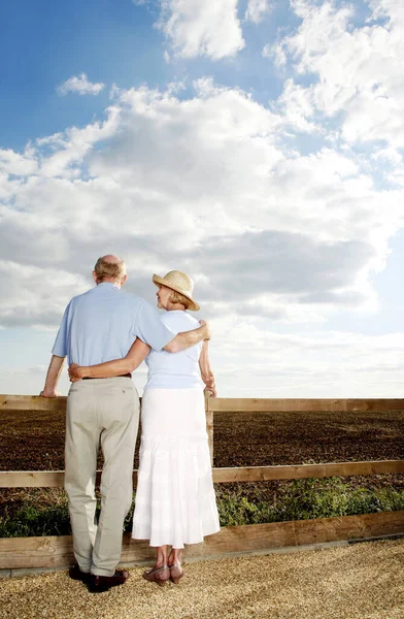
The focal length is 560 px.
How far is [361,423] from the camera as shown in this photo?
108 ft

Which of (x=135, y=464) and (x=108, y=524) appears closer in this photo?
(x=108, y=524)

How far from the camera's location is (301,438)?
26375 mm

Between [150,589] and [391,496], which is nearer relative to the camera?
[150,589]

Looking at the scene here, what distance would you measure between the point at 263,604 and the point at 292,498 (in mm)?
1850

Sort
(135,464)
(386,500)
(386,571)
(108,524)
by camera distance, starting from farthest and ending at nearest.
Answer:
1. (135,464)
2. (386,500)
3. (386,571)
4. (108,524)

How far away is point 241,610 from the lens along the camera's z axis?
3.62 meters

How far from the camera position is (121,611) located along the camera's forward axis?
11.6ft

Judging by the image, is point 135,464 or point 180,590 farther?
point 135,464

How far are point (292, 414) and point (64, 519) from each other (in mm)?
35045

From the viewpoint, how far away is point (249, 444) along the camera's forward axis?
79.0 feet

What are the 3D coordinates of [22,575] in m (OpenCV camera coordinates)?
(-1.32, 1.95, 4.13)

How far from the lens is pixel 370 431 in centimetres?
2919

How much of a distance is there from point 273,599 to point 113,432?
1568 millimetres

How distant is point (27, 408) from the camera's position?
427cm

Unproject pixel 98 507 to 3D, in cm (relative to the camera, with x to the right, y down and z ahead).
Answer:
(-106, 202, 575)

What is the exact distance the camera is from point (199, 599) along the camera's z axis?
373cm

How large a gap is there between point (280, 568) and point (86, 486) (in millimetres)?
1733

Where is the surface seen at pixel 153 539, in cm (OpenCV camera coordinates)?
(-33, 156, 381)

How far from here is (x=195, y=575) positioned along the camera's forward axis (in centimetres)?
416

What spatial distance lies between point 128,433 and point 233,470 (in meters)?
1.36

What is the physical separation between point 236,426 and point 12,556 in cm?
2779

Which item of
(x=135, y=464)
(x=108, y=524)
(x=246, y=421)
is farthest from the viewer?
(x=246, y=421)
